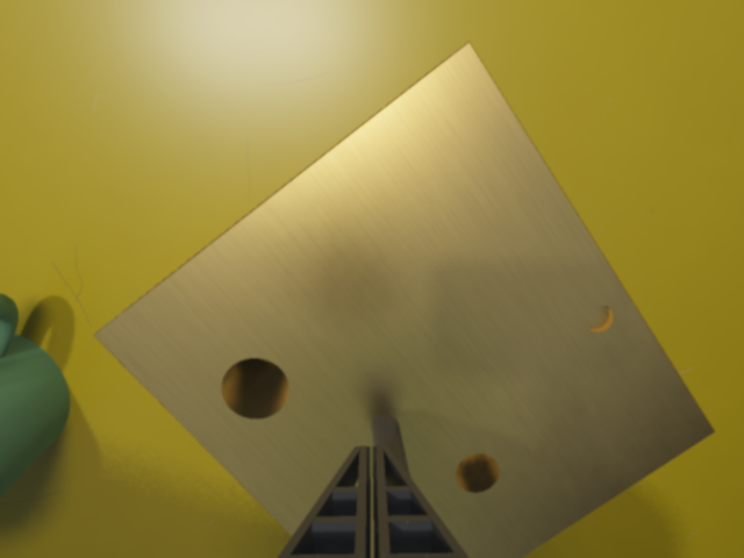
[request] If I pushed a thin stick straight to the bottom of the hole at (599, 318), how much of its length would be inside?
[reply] 0.3 cm.
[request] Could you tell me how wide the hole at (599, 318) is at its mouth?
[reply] 1.1 cm.
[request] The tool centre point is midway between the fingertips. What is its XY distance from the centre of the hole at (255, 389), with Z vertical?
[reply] 4.3 cm.
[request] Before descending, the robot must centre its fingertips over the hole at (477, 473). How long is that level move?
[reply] 7.3 cm.
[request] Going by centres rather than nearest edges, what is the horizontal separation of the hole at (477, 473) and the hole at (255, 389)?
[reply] 10.0 cm.
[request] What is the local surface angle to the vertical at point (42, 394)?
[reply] 0 degrees.
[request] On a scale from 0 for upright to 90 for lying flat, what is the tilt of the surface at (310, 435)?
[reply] 90 degrees.
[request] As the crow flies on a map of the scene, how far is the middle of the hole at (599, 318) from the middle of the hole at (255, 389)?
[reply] 13.9 cm.
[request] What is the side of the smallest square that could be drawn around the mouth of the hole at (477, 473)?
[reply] 1.9 cm.
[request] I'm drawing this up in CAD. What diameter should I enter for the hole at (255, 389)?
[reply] 2.6 cm.
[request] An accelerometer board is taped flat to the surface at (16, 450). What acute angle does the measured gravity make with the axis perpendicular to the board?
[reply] 90 degrees.
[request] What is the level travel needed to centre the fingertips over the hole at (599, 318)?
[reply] 9.6 cm.
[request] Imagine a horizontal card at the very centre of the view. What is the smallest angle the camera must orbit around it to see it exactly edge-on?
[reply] 75 degrees.
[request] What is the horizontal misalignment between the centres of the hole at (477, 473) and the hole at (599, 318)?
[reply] 8.2 cm.
